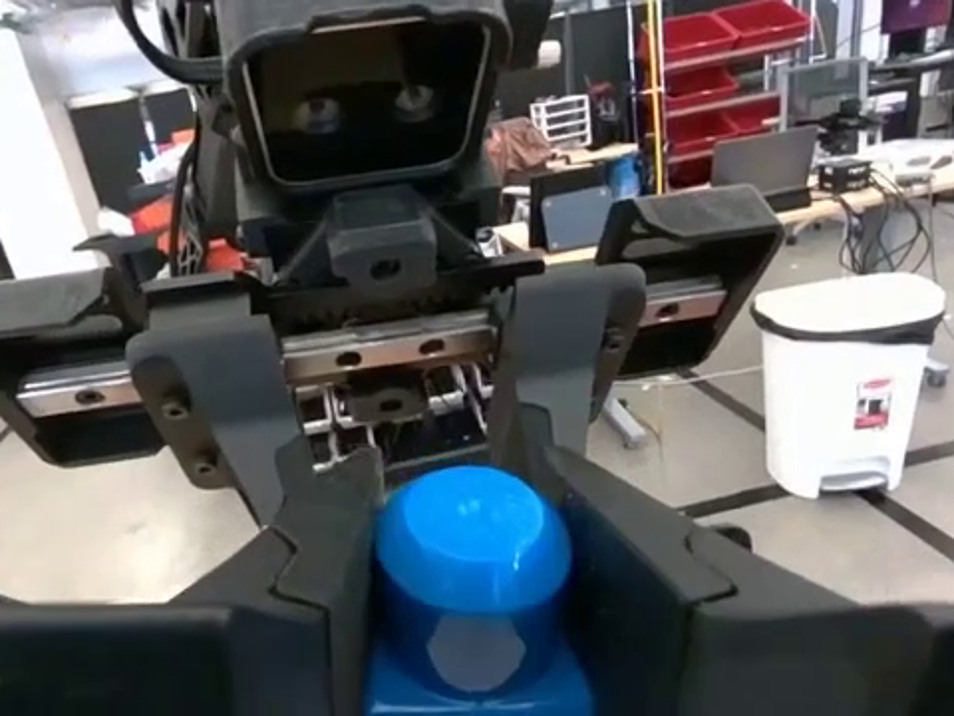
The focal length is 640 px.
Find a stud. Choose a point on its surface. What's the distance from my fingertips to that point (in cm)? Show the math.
Where the fingertips would meet: pixel (455, 471), depth ≈ 10.9 cm
Stud: pixel (472, 547), depth ≈ 8.0 cm
Forward = object depth - fingertip depth = 8.0 - 10.9 = -2.9 cm
Right of the fingertips ≈ -0.1 cm
Down from the fingertips ≈ 0.5 cm
Straight-line distance = √(forward² + right² + down²) = √((-2.9)² + (-0.1)² + 0.5²) = 2.9 cm
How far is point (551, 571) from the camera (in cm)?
8.0
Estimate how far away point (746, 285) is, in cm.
15.7
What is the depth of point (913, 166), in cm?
229.7
